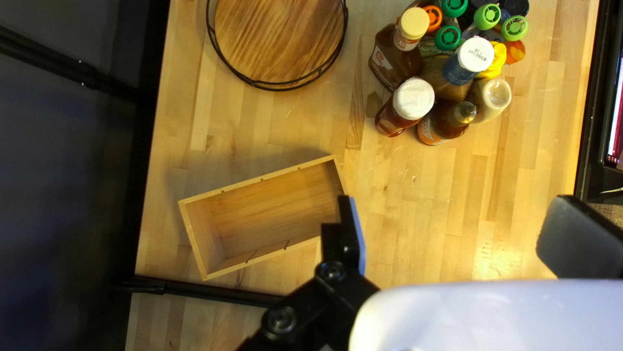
<question>Judging by the image, how wide do you think the white cap at (414, 94) is? Measure in cm. Digits only.</question>
<answer>5.8</answer>
<question>How far is the slanted wooden box from me, looking through this camera? Measure in cm. Digits only.</question>
<answer>61.4</answer>
